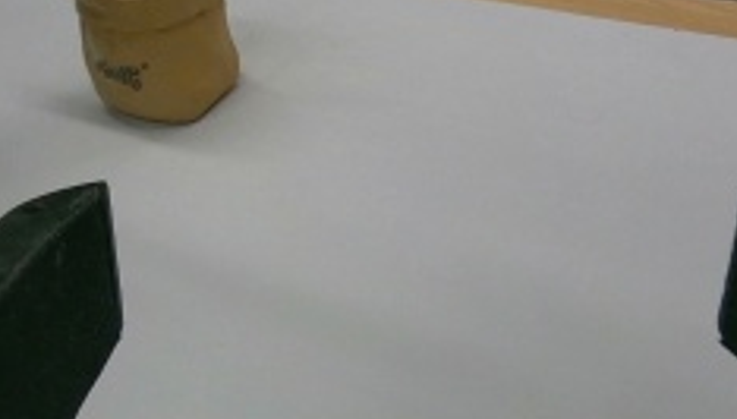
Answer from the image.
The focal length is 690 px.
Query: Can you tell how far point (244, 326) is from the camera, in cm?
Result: about 26.6 centimeters
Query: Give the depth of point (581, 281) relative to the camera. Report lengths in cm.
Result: about 27.0 centimeters
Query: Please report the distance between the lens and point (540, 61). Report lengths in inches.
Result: about 15.5 inches
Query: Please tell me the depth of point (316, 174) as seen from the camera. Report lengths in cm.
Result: about 33.2 centimeters
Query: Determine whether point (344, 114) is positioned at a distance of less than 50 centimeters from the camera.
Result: yes
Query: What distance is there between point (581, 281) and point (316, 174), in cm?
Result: about 13.2 centimeters
